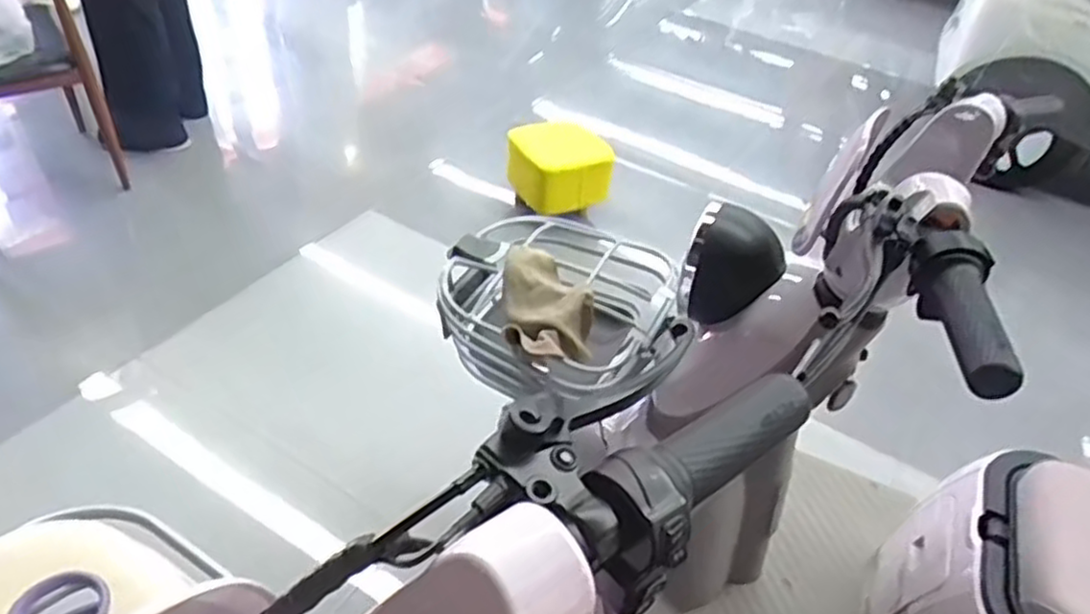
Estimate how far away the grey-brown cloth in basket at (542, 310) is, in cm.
102.4
